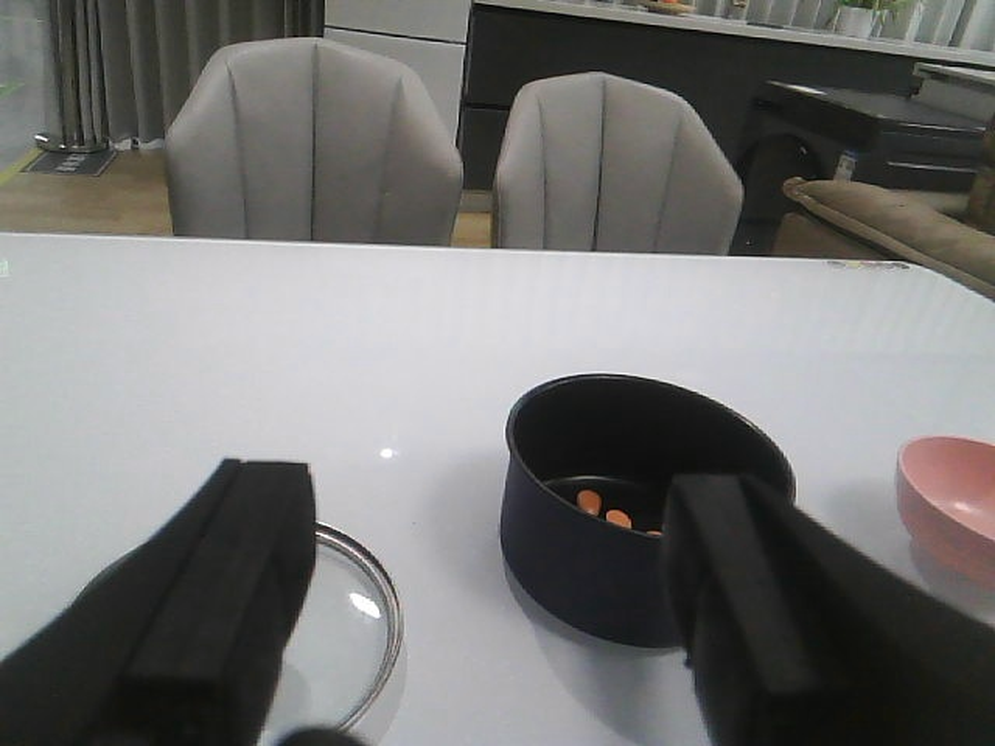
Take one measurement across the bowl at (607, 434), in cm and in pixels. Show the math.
True size: about 16.8 cm
Opposite edges: (536, 600), (698, 393)
Size in pixels = sqrt((698 - 536)^2 + (600 - 393)^2) = 263 px
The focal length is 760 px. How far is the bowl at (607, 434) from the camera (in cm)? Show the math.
Depth = focal length * true size / size in pixels = 760 * 16.8 / 263 = 48.5 cm
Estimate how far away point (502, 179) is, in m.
1.216
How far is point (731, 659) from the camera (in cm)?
9.1
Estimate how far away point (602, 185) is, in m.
1.355
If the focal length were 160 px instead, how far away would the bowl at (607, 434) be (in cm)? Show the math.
Depth = focal length * true size / size in pixels = 160 * 16.8 / 263 = 10.2 cm
